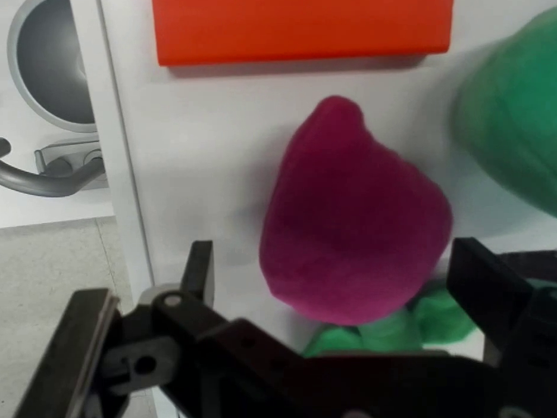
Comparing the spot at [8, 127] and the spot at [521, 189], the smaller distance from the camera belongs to the spot at [521, 189].
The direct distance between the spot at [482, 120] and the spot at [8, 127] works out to 54 cm.
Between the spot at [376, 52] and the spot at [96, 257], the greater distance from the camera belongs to the spot at [96, 257].
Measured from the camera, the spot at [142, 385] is 11 cm away.
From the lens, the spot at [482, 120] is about 13 cm away.
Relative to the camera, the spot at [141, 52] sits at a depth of 14 cm.
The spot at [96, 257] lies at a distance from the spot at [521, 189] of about 103 cm.
